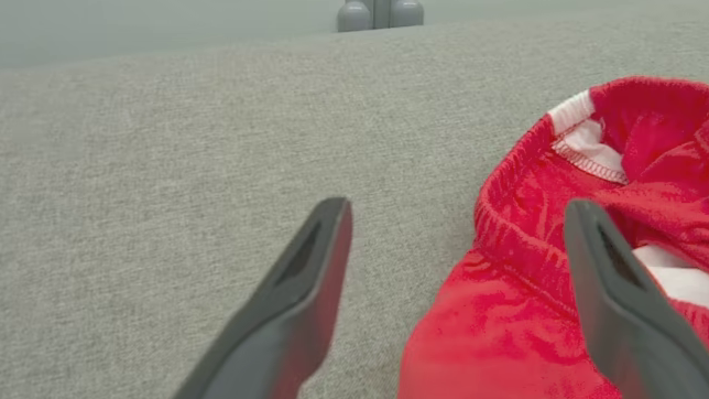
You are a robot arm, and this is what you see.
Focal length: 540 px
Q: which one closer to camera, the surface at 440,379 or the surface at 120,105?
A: The surface at 440,379.
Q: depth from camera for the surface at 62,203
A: 24cm.
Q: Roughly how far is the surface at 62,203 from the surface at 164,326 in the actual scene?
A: 8cm.
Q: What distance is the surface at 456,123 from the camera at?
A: 28cm.
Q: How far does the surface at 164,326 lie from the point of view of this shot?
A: 20cm.
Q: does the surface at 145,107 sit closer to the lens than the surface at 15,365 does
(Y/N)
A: N.
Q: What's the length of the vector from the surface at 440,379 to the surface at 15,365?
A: 14cm.
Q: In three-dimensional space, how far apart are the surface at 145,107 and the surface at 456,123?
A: 16cm.
